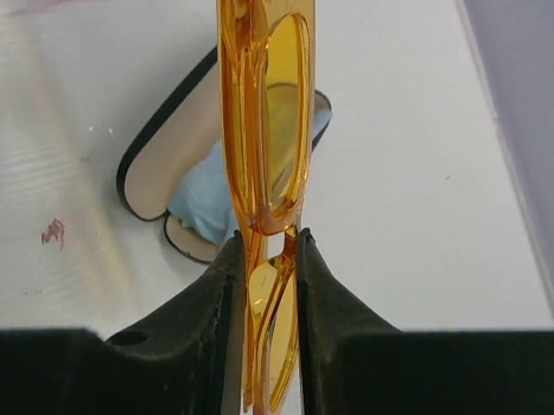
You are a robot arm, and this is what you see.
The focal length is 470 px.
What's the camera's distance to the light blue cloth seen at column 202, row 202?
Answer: Estimated at 0.311m.
